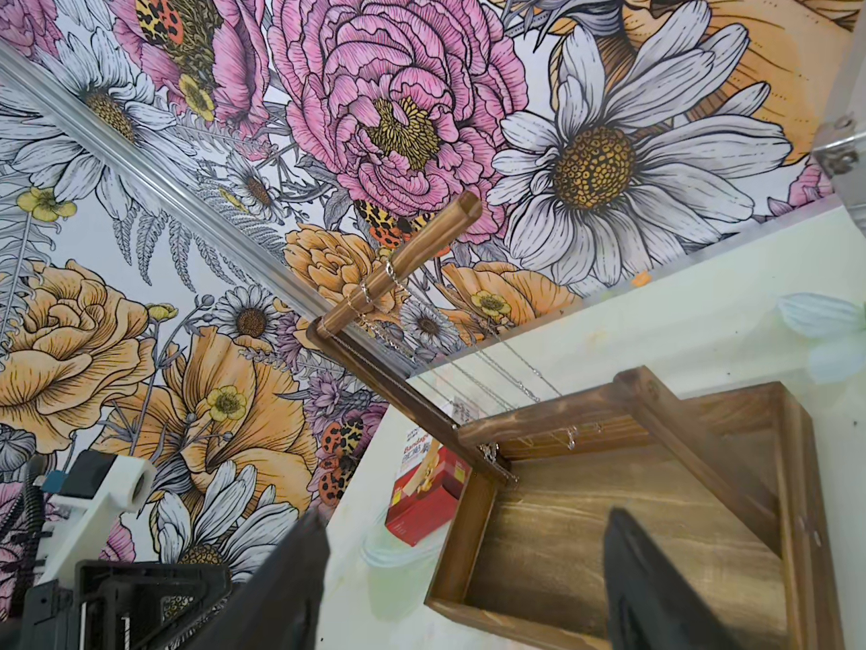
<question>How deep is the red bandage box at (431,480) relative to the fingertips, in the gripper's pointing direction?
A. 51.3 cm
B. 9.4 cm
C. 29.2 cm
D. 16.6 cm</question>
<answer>C.</answer>
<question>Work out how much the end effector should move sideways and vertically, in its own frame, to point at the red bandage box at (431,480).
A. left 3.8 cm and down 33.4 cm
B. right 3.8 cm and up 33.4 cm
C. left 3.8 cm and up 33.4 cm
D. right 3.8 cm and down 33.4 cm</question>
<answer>A.</answer>
